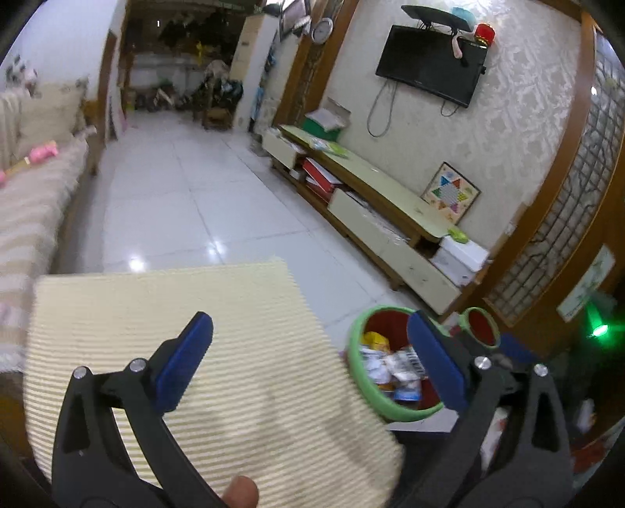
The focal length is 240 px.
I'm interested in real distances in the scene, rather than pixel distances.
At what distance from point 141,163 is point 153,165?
0.124 meters

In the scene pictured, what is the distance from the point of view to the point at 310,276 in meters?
1.159

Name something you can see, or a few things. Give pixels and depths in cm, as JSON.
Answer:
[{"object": "yellow-striped tablecloth", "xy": [195, 305], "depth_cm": 35.1}]

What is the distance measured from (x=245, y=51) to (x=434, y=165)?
2643mm

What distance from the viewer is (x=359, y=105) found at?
1650 millimetres

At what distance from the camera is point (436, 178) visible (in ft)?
4.303

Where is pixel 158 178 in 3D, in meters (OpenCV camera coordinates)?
(-1.089, -0.477, 1.420)

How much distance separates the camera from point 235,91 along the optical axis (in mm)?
2353

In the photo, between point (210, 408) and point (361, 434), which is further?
point (361, 434)

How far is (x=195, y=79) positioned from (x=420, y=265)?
463.0 cm

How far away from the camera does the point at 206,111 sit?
2.434m

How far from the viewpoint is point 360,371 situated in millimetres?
321

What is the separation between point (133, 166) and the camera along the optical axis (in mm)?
1456

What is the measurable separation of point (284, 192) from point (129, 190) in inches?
44.62

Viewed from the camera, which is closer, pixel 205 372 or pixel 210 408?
pixel 210 408

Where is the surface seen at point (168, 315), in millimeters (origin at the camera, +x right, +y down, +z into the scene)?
(-221, 109, 316)

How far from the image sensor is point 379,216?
1309mm

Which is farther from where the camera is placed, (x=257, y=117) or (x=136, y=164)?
(x=257, y=117)
